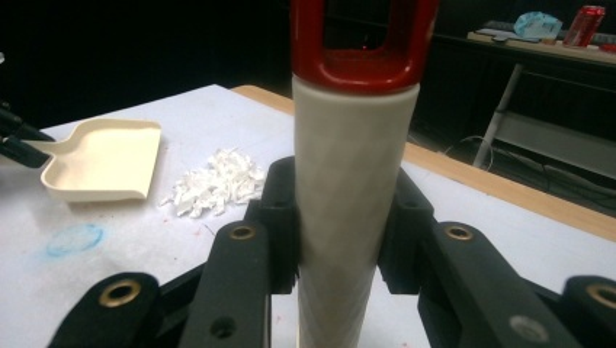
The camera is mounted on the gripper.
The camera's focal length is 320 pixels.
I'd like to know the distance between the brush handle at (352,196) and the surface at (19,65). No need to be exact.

1224 millimetres

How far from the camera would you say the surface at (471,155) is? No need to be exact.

1748 millimetres

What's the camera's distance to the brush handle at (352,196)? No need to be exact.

71 millimetres

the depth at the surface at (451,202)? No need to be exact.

404 millimetres

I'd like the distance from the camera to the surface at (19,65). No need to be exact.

904 millimetres

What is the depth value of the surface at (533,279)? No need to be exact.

307 millimetres

